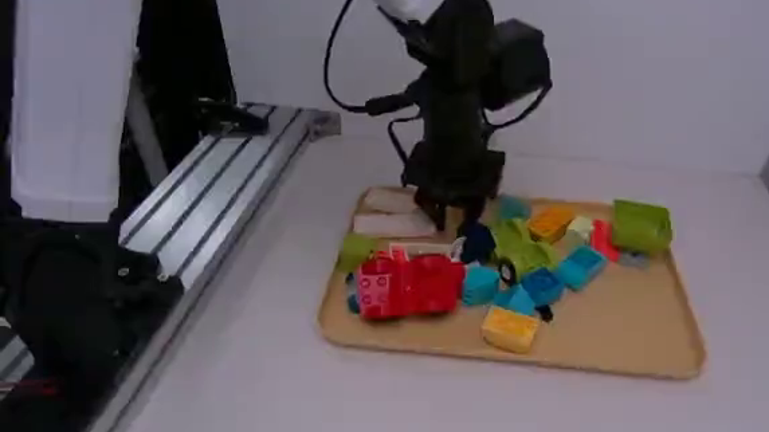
Operator: Let me check the distance from the yellow block at 511,332 to the green block at 639,226. Give it in inches. Format: JSON
Robot: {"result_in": 8.6}
Operator: Would you mind estimating how wide the yellow block at 511,332 is? Give it in inches. Format: JSON
Robot: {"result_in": 1.9}
Operator: how wide would u say the green block at 639,226 is
Give it in inches. Format: JSON
Robot: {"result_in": 2.6}
